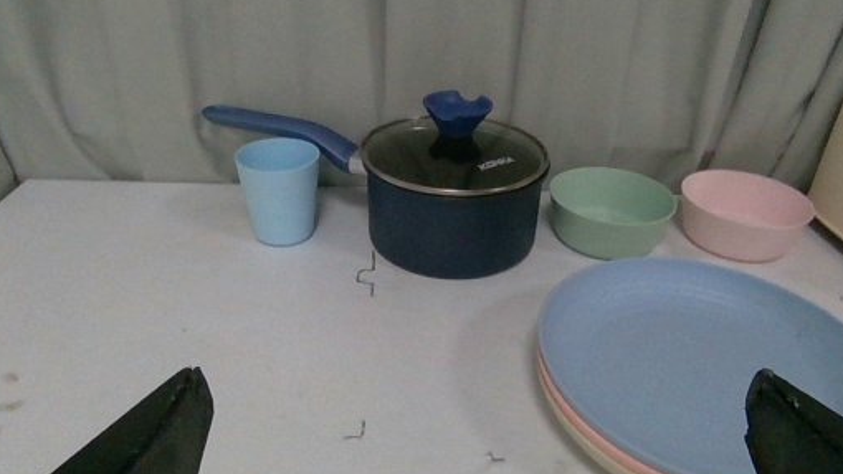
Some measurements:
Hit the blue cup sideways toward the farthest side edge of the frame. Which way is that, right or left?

right

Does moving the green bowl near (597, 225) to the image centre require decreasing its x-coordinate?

yes

